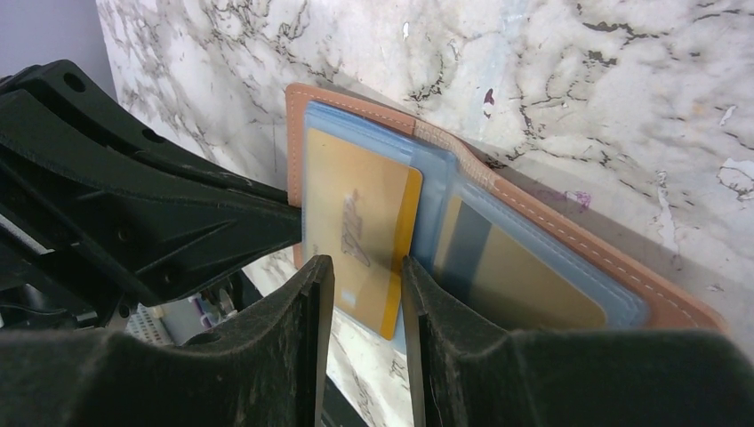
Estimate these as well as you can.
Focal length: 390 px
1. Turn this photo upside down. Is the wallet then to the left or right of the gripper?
left
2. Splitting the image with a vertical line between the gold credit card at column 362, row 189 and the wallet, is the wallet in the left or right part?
right
